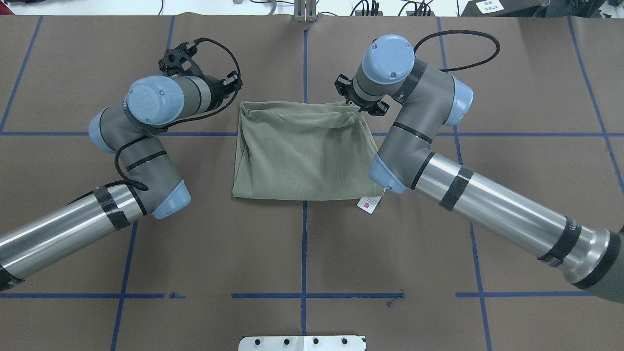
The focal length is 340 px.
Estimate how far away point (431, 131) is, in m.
0.575
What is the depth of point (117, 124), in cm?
58.2
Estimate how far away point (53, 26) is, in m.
1.022
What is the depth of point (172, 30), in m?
1.017
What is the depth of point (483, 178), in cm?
54.5
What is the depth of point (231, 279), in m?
0.767
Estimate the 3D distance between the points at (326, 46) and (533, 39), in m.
0.622
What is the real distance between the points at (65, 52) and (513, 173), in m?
1.275
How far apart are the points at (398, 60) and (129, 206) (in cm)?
50.8
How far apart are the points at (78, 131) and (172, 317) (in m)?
0.547
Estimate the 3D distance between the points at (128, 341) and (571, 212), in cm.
105.4
